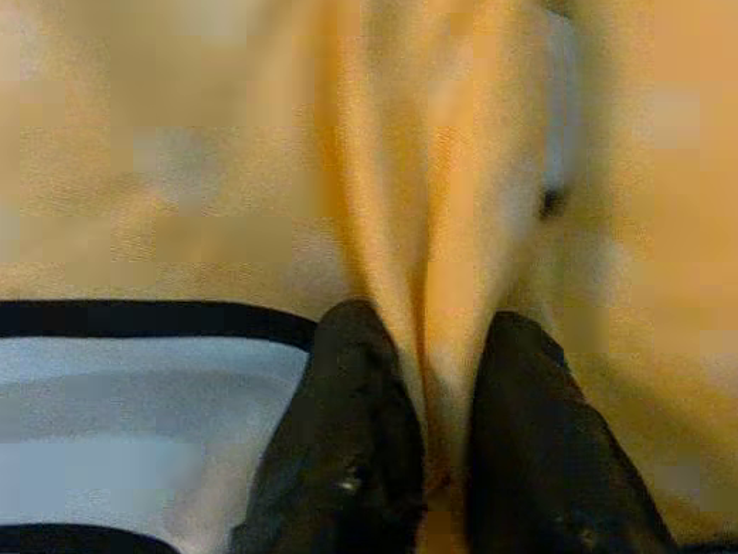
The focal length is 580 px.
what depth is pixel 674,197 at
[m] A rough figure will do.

Estimated at 0.09 metres.

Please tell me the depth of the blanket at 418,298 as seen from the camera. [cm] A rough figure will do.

The depth is 8 centimetres.

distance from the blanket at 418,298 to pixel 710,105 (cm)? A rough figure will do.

Just about 5 centimetres.

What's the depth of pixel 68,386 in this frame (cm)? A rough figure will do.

Roughly 9 centimetres.

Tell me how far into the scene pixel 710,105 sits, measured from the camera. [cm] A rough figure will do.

9 centimetres, roughly.

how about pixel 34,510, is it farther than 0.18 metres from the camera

No

